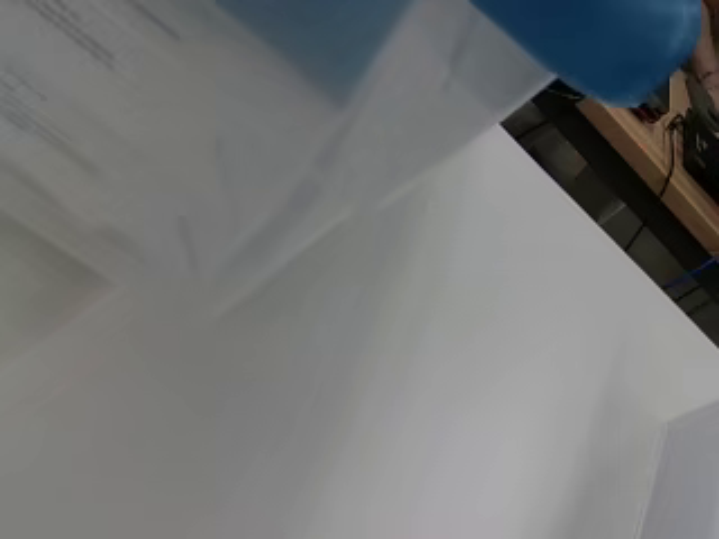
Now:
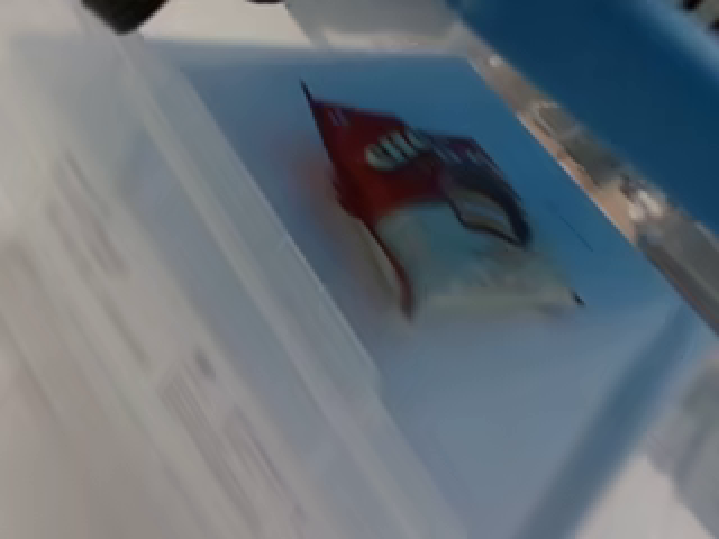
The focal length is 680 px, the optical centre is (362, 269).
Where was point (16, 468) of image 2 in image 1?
out of view
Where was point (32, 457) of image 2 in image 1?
out of view
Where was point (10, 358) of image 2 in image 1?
out of view
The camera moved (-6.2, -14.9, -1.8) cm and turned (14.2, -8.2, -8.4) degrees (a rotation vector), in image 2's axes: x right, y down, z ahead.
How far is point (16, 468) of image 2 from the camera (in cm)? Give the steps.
Match in image 1: out of view, so can't triangulate
Estimated depth ~ 28.2 cm
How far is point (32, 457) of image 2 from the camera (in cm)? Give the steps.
Match in image 1: out of view, so can't triangulate
Estimated depth ~ 28.7 cm
